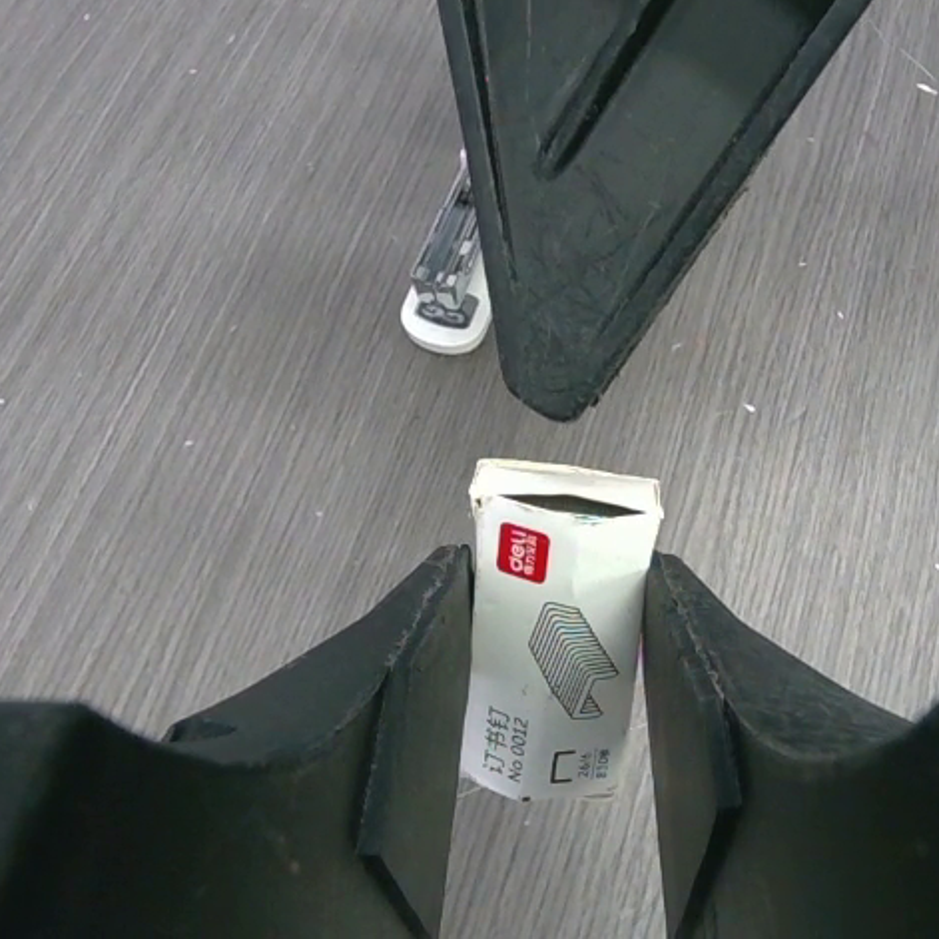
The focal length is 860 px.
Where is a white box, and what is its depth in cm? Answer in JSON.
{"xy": [565, 519], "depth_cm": 12.8}
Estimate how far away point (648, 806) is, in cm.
24.6
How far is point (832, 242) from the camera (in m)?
0.31
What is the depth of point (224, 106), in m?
0.34
